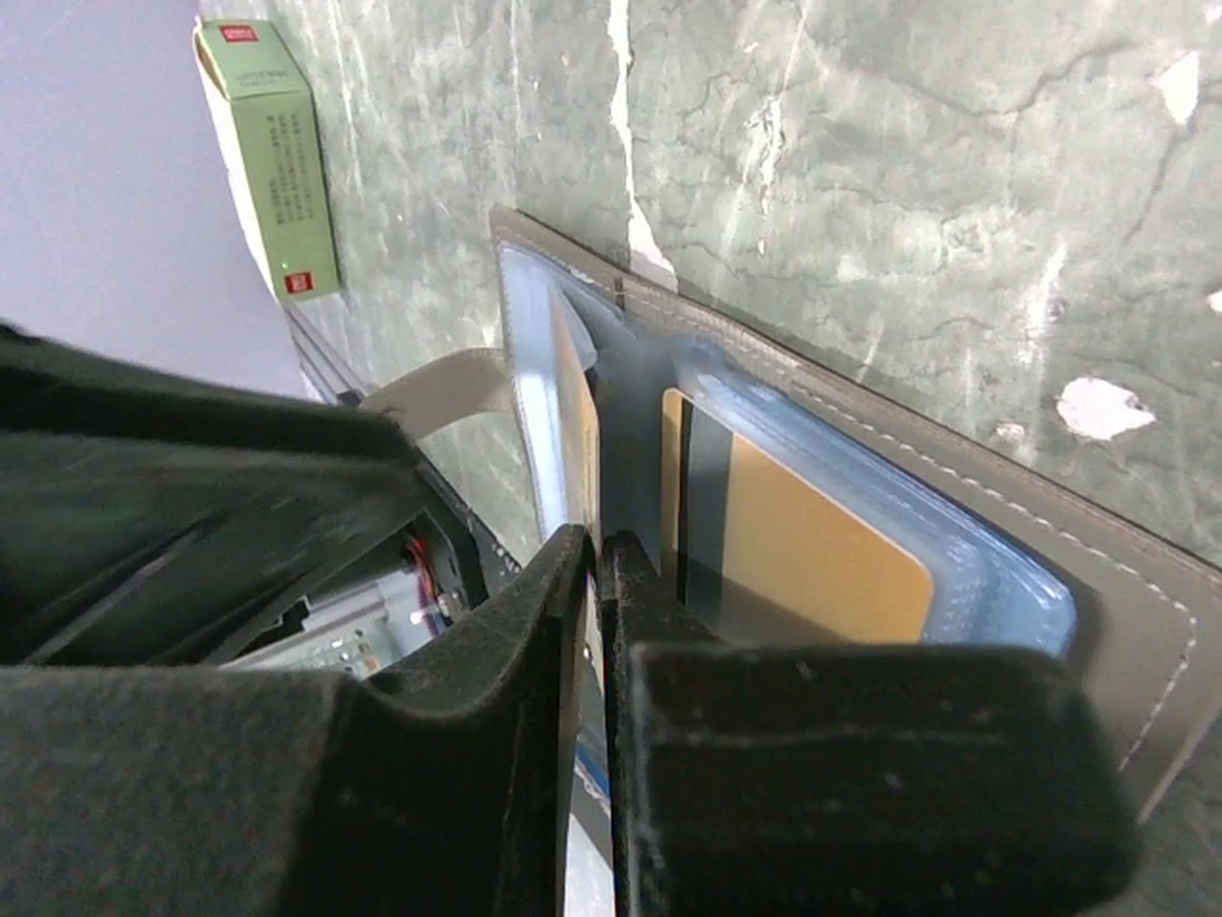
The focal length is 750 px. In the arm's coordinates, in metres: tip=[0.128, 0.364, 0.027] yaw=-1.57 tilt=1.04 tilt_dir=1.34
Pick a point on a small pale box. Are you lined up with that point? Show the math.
Small pale box: pixel (268, 153)
Spot straight below the gripper: (677, 509)
Gap right in the picture: about -0.260 m
Gap up in the picture: about 0.008 m
Picture right, in the arm's axes = (cos(yaw), sin(yaw)) = (cos(-1.57), sin(-1.57)) = (0.001, -1.000)
Picture up, in the arm's axes = (-sin(yaw), cos(yaw)) = (1.000, 0.001)
Move = gap right * picture right + gap up * picture up = -0.260 * (0.001, -1.000) + 0.008 * (1.000, 0.001) = (0.008, 0.260) m
Target = tip + move = (0.128, 0.364) + (0.008, 0.260) = (0.136, 0.624) m
Length of the move = sqrt(0.008^2 + 0.260^2) = 0.260 m
Lined up (within 0.02 m)? 0.260 >= 0.02, so no
